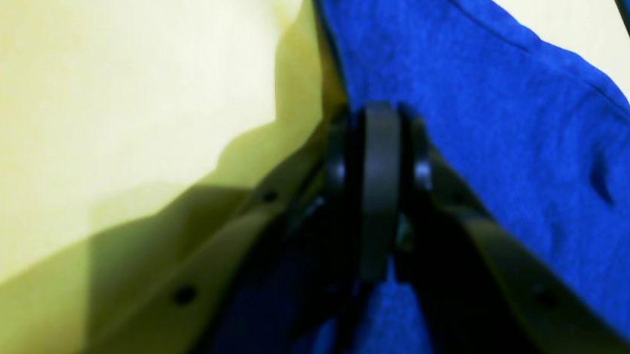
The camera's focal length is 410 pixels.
Q: what depth is the spot at column 30, row 117 at
Answer in a sentence.
A: The depth is 100 mm.
Q: Which object, the spot at column 121, row 339 or the spot at column 544, row 87, has more distance to the camera? Answer in a sentence.
A: The spot at column 544, row 87 lies farther out.
Q: Need to know if the spot at column 210, row 138 is further from the camera than the spot at column 398, row 18.
A: nope
Q: Could you check if the spot at column 281, row 38 is closer to the camera than 270 mm?
A: yep
Q: What's the as-the-crow-flies distance from the spot at column 281, row 38 to the spot at column 121, row 339? Tell me briefly.
A: Just about 93 mm.
Q: please estimate depth for the spot at column 245, row 3
Answer in a sentence.
A: It's 121 mm away.
